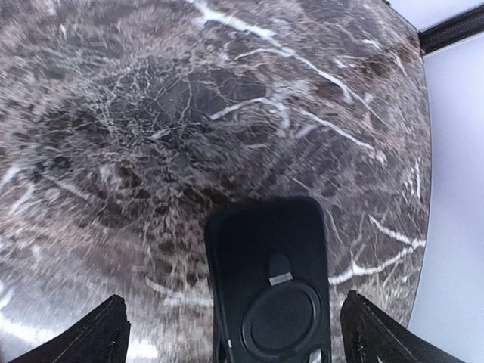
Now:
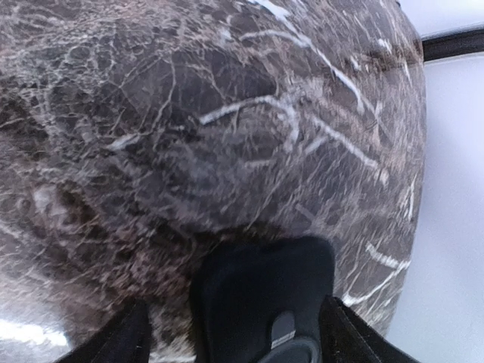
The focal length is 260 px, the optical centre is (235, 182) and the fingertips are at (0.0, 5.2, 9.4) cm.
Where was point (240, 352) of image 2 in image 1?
[246, 286]
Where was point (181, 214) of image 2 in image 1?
[201, 181]
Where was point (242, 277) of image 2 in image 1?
[244, 221]
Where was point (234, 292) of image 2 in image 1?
[238, 232]
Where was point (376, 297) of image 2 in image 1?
[390, 271]
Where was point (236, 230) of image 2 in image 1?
[243, 194]
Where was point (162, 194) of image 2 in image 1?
[187, 168]
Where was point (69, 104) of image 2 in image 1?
[123, 112]
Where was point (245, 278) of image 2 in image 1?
[247, 222]
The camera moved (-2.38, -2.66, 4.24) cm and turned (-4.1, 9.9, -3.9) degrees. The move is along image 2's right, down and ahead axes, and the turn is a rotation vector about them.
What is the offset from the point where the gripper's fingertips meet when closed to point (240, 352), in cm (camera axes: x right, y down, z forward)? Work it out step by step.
Match in image 1: (246, 286)
Lens distortion: too large to triangulate
Depth ~ 9.5 cm
Right of the camera ~ 0.3 cm
Down from the camera ~ 7.3 cm
From the fingertips = (right, down, depth) - fingertips = (0.3, 7.3, 9.5) - (0.0, 5.2, 9.4) = (0.3, 2.1, 0.1) cm
If I closed now, would that point be between the fingertips? no
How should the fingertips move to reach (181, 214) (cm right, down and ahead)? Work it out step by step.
Match in image 1: (201, 181)
Lens distortion: small
Corrected for the turn = (201, 181) rotated by (4.1, -9.9, 3.9) degrees = (154, 158)
Parallax in y = 158 - 214 = -56 px
Pixels from centre = 158 - 182 = -24 px
Depth = (focal length * move down - pixels from centre * move ahead) / parallax = (260 * (-2.66) - (-24) * 4.24) / (-56) = (-691.6 - (-101.76)) / (-56) = -589.84 / (-56) = 10.5 cm
Right of the camera = (x - centre x) * depth / focal length = (181 - 235) * 10.5 / 260 = -2.2 cm
Down from the camera = (y - centre y) * depth / focal length = (214 - 182) * 10.5 / 260 = 1.3 cm
From the fingertips = (right, down, depth) - fingertips = (-2.2, 1.3, 10.5) - (0.0, 5.2, 9.4) = (-2.2, -3.9, 1.1) cm
If I closed now, would that point be between the fingertips? no
